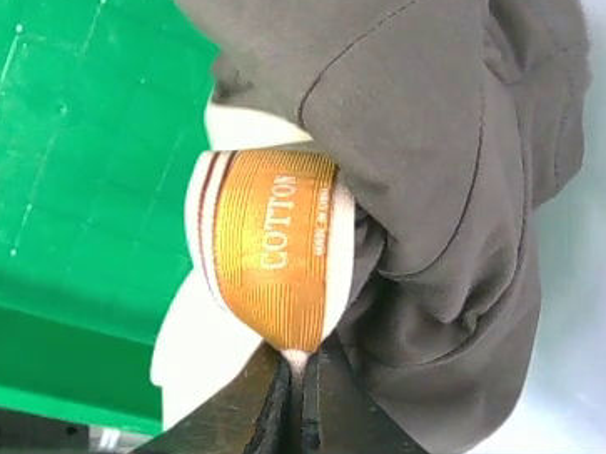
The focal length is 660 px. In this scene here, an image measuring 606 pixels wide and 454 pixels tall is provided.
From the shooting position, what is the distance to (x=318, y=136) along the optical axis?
0.431 ft

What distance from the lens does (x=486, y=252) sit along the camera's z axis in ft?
0.54

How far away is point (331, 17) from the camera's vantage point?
0.13 metres

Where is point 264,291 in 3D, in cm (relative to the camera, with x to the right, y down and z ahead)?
(-0.8, 1.3, 13.1)

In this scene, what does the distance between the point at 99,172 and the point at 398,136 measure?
216mm

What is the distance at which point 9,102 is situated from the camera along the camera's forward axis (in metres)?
0.30

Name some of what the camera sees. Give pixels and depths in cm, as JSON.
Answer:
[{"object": "underwear", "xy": [406, 90], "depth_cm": 13.5}]

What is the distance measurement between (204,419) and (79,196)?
0.25m

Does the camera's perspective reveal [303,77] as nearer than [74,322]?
Yes

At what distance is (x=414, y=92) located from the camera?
136mm

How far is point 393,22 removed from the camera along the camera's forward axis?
133mm

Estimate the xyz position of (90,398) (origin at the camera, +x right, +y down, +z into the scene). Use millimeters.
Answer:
(-99, 80, 307)

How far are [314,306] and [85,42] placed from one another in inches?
8.32

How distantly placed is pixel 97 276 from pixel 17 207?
0.168 ft

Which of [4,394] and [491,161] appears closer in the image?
[491,161]

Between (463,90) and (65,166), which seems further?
(65,166)

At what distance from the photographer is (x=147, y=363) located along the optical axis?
0.34 meters

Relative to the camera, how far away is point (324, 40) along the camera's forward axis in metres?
0.13
